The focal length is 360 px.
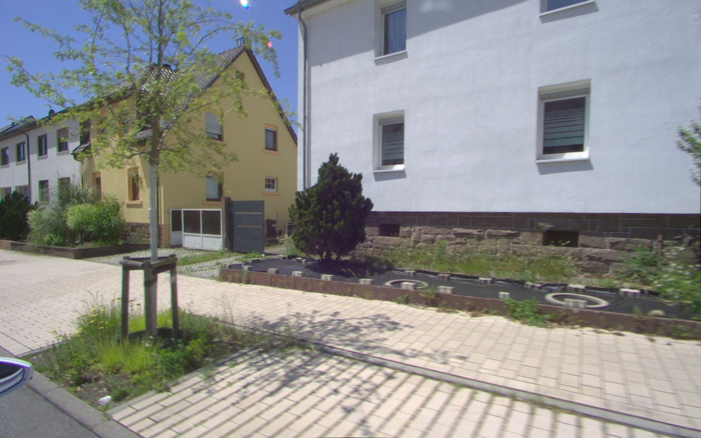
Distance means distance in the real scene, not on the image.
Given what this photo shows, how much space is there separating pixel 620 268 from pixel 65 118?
29.2ft

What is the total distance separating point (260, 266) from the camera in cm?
885

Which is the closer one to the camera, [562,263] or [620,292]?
[620,292]

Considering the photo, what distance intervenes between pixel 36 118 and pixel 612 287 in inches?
322

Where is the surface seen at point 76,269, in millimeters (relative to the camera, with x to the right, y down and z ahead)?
(-7915, 1227, 10326)

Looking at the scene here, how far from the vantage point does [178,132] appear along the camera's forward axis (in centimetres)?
453

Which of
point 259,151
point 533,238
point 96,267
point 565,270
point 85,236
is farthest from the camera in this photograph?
point 259,151

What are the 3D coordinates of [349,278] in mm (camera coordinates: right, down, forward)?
(-36, 1046, 7346)

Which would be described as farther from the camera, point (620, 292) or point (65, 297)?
point (65, 297)

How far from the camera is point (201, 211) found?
45.3 feet

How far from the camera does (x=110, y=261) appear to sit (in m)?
11.9

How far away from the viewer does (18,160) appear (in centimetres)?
2584

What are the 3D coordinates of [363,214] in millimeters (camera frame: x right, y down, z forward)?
(280, -251, 8273)

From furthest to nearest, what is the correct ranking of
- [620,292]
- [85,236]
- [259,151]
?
[259,151], [85,236], [620,292]

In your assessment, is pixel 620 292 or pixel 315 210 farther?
pixel 315 210

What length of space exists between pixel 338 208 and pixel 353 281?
1529 mm

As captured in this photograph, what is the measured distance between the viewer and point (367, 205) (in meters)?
8.32

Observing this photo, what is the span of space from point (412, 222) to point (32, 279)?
9.62m

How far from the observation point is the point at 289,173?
69.7 feet

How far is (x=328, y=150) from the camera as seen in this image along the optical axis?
10075 mm

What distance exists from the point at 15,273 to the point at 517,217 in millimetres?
13143

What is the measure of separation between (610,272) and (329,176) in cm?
569

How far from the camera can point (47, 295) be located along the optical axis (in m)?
7.13
